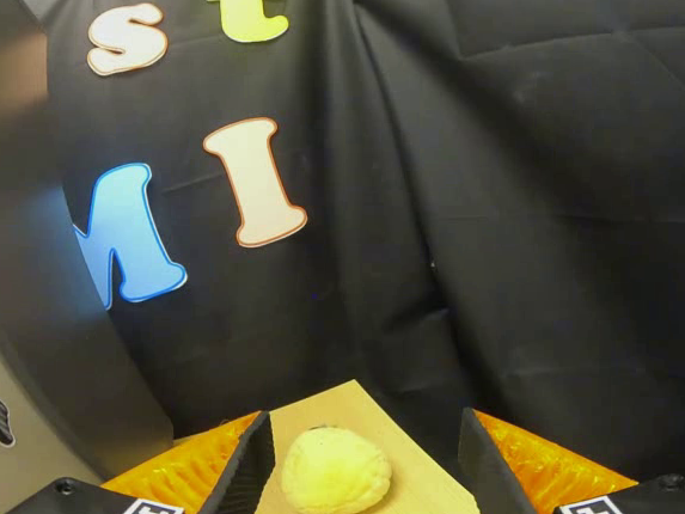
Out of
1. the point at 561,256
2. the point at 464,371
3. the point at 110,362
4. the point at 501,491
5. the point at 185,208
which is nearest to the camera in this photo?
the point at 501,491

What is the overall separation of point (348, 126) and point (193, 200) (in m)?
0.402

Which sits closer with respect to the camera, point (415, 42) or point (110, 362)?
point (110, 362)

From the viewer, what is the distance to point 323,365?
0.919 metres

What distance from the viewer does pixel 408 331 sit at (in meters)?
0.928

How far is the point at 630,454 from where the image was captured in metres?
0.556

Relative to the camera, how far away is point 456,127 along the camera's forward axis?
2.335 ft

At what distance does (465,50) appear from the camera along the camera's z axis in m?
0.635

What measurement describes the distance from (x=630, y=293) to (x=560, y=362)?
0.750 feet

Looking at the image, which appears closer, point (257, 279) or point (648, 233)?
point (648, 233)

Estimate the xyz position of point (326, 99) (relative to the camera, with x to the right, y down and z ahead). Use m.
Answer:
(-0.041, -0.429, 0.846)

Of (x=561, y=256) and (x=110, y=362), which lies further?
(x=561, y=256)

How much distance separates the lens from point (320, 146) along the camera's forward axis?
86.3 centimetres

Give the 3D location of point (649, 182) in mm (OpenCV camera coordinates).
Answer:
(503, -144, 467)

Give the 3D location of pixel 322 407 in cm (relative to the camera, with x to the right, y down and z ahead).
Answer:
(-4.8, 37.4, 77.9)

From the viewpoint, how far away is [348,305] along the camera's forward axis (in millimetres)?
932

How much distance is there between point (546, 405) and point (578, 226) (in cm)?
45.2

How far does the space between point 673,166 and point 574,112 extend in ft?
0.671

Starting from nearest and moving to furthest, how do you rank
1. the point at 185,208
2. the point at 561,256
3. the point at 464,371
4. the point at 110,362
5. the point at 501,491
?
1. the point at 501,491
2. the point at 110,362
3. the point at 561,256
4. the point at 185,208
5. the point at 464,371

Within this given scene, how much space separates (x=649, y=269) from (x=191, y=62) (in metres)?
1.061

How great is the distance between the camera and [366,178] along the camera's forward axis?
867 mm

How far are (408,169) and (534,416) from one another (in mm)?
705

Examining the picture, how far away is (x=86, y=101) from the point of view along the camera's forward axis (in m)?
0.624
